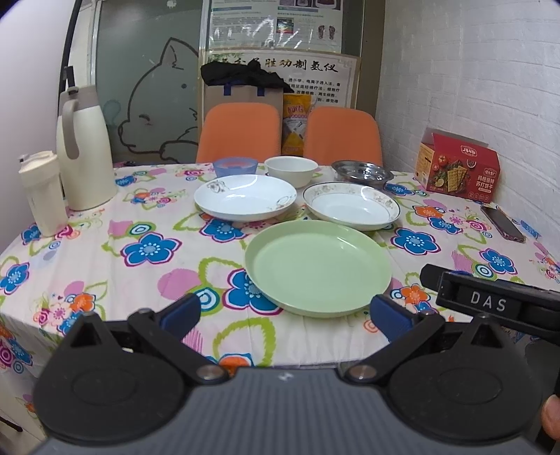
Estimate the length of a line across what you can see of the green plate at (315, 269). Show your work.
Real size ≈ 17.7 cm
Edge pixels: (245, 266), (390, 271)
Apparent size = √((390 - 245)² + (271 - 266)²) = 145 px
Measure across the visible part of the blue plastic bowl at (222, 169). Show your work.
Real size ≈ 9.7 cm
Edge pixels: (214, 168), (258, 163)
Apparent size = √((258 - 214)² + (168 - 163)²) = 44 px
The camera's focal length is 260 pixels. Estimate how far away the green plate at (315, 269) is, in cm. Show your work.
Distance = focal length × real size / apparent size = 260 × 17.7 / 145 = 31.7 cm
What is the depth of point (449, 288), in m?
0.12
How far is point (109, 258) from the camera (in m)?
0.31
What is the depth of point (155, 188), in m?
0.53
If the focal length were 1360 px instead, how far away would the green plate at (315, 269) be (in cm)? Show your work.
Distance = focal length × real size / apparent size = 1360 × 17.7 / 145 = 166.0 cm
